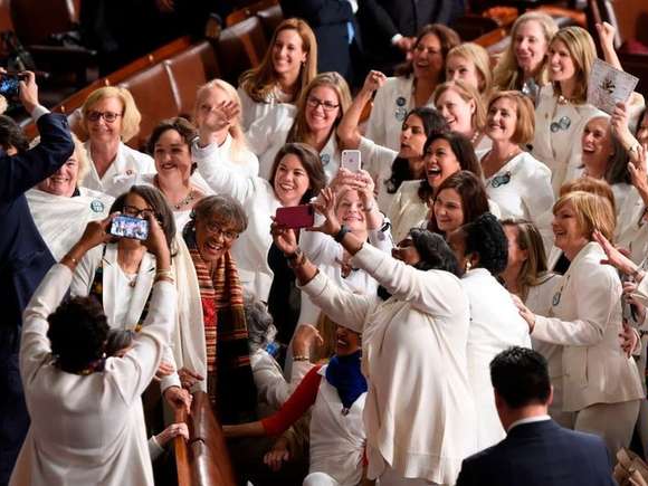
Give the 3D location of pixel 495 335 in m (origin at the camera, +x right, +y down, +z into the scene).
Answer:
(0.51, 0.28, 9.92)

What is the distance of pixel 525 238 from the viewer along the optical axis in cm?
1152

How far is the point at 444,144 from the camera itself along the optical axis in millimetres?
12582

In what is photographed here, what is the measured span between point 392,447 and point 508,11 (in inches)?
401

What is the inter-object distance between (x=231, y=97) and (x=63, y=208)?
1.99 metres

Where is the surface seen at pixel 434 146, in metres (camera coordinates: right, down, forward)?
(0.42, -0.36, 12.62)

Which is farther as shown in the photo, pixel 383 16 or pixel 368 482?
pixel 383 16

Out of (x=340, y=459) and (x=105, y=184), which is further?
(x=105, y=184)

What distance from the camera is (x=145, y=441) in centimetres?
874

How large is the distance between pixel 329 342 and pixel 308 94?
295cm

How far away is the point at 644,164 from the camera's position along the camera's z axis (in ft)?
39.3

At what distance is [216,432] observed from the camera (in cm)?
983

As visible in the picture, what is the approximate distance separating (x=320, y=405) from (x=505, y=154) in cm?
345

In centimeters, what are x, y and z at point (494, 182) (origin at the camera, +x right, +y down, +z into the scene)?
(69, -24, 1345)

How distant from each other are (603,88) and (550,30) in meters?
1.99

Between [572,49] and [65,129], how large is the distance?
4844mm

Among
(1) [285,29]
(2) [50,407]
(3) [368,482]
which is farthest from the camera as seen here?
(1) [285,29]

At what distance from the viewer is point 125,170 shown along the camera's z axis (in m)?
13.3

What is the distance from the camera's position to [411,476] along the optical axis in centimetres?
933

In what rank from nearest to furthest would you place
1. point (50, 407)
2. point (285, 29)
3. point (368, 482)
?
point (50, 407), point (368, 482), point (285, 29)

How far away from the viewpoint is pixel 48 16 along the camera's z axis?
1769 cm

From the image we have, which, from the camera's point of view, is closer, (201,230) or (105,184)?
(201,230)

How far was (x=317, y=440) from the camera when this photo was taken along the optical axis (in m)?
10.4
